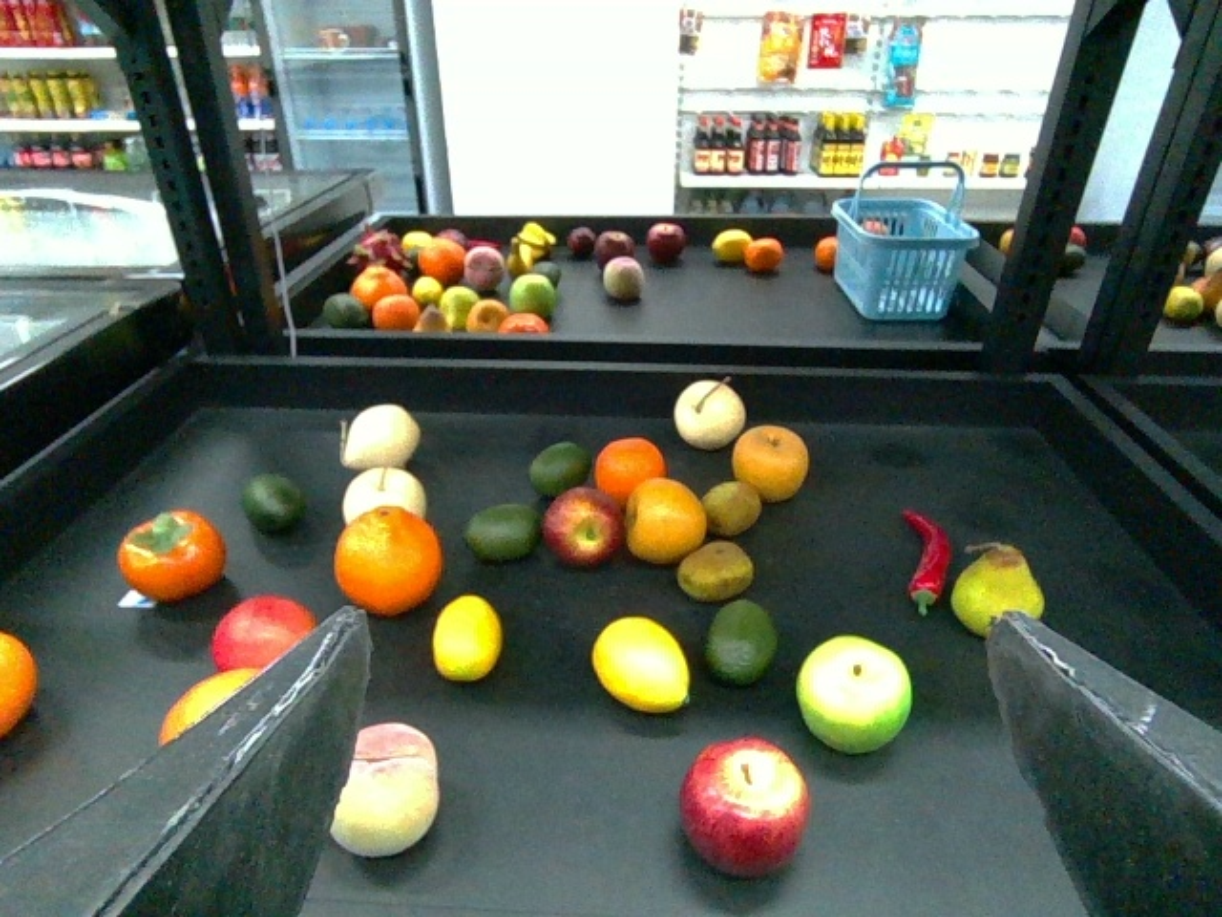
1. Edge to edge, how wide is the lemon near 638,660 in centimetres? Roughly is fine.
7cm
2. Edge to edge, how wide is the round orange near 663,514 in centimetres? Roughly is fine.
8cm
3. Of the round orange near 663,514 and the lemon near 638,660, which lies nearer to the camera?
The lemon
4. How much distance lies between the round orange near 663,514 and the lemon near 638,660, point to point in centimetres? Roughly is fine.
18cm
